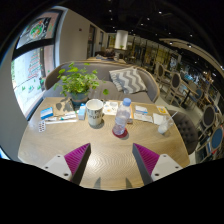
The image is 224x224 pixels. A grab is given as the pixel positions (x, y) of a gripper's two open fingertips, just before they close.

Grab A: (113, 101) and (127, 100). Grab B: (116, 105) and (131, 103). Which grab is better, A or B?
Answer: B

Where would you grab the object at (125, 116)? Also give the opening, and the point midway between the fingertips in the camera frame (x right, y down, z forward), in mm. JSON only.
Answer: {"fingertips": [[117, 105], [131, 103]], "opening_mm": 73, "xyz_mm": [54, -30, 380]}

